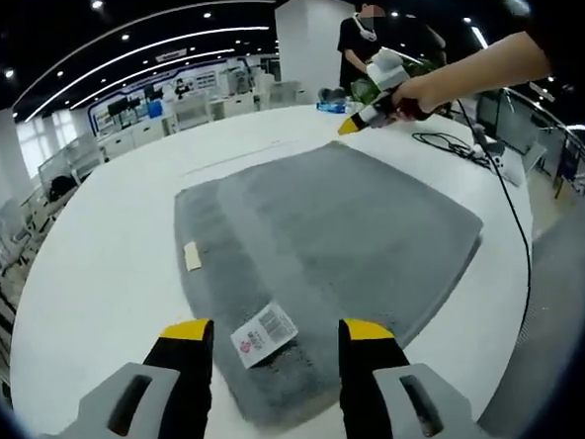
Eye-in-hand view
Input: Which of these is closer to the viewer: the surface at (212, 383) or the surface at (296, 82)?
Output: The surface at (212, 383).
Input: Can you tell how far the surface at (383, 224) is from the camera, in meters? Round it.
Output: 0.24 meters.
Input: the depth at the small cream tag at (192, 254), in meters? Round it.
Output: 0.21 meters.
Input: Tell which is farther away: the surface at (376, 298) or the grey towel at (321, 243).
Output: The grey towel at (321, 243).
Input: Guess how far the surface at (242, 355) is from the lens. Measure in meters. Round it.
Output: 0.13 meters.
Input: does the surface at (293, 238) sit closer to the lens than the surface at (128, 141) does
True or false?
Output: True.
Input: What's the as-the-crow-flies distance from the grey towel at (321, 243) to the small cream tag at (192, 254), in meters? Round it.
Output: 0.14 meters.
